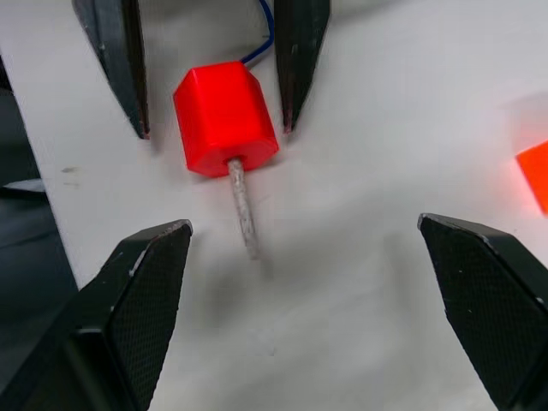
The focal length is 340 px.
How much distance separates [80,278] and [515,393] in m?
0.123

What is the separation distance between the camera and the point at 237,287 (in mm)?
118

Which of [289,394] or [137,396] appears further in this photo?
[289,394]

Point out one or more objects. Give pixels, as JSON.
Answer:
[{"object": "lace", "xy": [244, 209]}]

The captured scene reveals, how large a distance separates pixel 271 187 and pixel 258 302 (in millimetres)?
42

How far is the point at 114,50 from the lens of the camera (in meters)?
0.099

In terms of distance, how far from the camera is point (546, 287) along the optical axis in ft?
0.199

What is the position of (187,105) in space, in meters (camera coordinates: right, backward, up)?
(-0.029, -0.113, 0.033)

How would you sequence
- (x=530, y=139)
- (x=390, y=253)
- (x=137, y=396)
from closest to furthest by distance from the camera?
(x=137, y=396), (x=390, y=253), (x=530, y=139)

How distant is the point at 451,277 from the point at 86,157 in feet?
0.410

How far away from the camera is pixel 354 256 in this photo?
4.95 inches

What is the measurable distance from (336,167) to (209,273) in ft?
0.209

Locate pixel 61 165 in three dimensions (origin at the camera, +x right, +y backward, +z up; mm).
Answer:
(-77, -120, 13)

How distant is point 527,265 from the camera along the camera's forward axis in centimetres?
6.6

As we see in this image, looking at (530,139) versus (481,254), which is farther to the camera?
(530,139)

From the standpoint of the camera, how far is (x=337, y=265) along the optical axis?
124 millimetres

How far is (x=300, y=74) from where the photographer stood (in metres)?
0.113

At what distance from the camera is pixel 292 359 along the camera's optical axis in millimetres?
115
